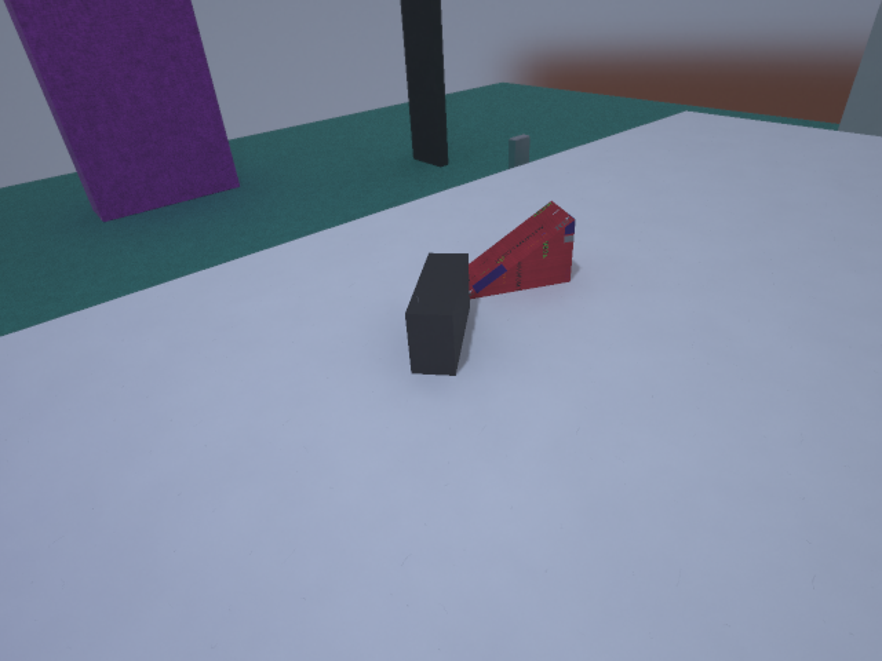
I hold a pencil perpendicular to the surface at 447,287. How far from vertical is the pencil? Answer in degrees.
0

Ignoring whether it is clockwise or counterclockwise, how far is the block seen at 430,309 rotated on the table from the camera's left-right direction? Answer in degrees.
81

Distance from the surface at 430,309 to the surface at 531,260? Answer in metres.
0.166

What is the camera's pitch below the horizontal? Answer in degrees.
33

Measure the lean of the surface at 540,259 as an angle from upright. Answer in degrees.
0

